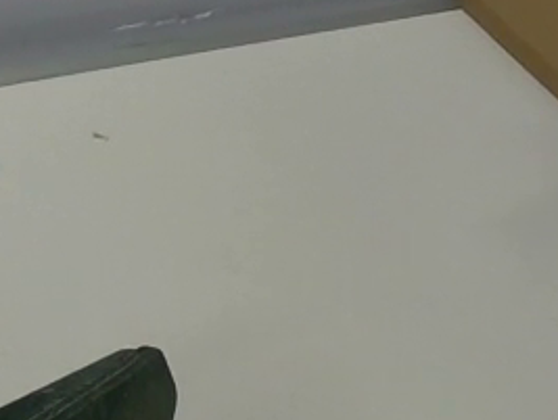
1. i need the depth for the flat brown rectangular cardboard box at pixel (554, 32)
89.2 cm
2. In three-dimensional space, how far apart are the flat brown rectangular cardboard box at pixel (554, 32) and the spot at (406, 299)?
41.1 cm
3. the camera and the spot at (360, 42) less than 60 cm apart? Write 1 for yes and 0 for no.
0
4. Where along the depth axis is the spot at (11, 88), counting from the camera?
71.4 cm
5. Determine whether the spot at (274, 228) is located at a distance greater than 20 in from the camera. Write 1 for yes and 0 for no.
1
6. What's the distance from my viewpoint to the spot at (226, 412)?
57.1 cm
